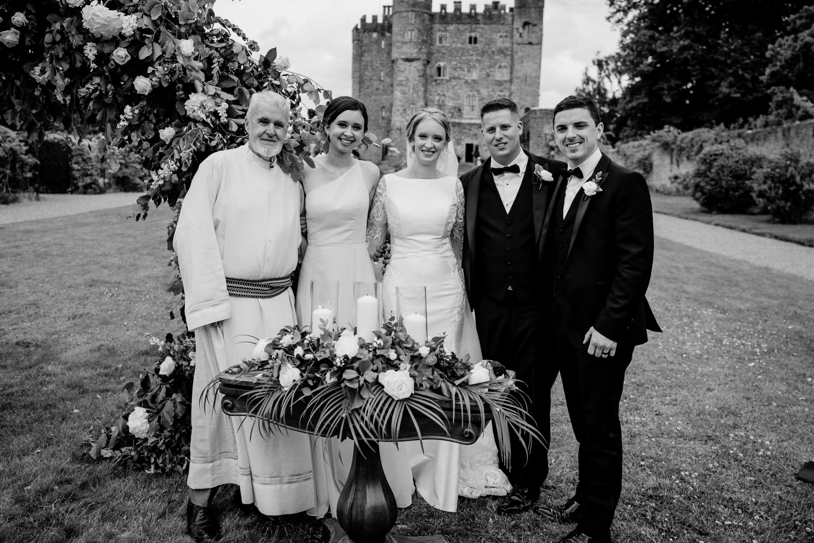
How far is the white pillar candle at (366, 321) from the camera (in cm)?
251.4
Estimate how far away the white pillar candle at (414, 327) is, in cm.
246.1
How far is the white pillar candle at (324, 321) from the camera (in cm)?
251.0
